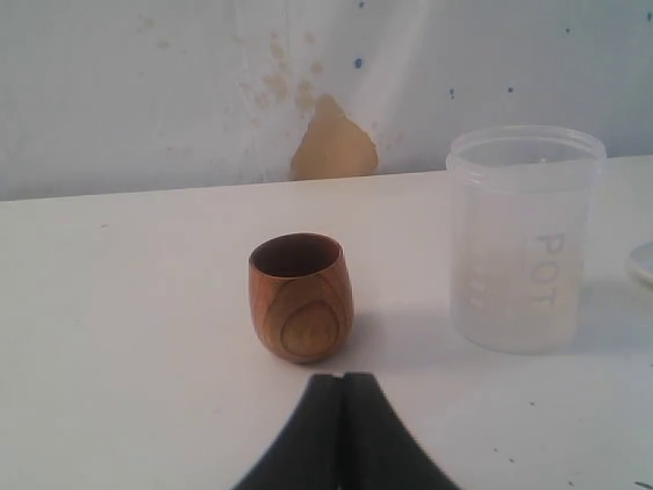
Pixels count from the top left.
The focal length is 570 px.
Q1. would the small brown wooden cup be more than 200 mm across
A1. No

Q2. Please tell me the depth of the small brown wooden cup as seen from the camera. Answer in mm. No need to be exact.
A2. Roughly 373 mm.

